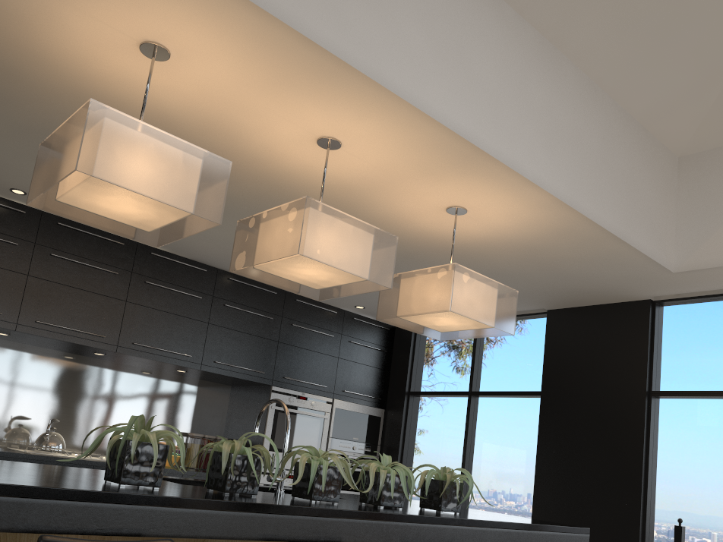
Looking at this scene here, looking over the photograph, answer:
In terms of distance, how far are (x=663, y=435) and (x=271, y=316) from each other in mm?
3319

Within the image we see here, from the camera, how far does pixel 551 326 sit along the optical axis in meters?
5.62

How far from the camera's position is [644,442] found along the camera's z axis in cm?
475

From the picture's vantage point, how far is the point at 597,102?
4.00 metres

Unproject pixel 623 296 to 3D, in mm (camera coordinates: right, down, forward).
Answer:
(1972, 194, 5067)

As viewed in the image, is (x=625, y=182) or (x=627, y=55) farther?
(x=625, y=182)

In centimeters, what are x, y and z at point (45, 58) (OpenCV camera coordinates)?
(-133, -89, 291)

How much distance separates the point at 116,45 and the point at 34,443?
3.26 m

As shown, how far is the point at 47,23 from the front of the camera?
2.67 meters

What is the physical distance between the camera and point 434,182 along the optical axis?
359cm

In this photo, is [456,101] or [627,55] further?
[627,55]

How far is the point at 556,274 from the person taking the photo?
4775 millimetres

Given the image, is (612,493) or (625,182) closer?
(625,182)

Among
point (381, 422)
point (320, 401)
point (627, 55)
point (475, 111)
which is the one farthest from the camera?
point (381, 422)

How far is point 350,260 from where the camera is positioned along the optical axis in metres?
2.94

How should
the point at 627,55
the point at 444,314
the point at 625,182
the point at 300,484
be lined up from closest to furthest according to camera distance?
1. the point at 300,484
2. the point at 444,314
3. the point at 627,55
4. the point at 625,182

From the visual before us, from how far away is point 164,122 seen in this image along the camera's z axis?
333cm

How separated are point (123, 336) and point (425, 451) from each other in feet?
9.91

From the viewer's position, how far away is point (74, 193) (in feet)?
8.16

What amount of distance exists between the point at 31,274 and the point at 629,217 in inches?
157

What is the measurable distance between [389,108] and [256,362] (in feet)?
11.1

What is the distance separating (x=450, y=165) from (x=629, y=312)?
2.52m

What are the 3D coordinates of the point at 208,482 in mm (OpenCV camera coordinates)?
(-573, 789, 2437)
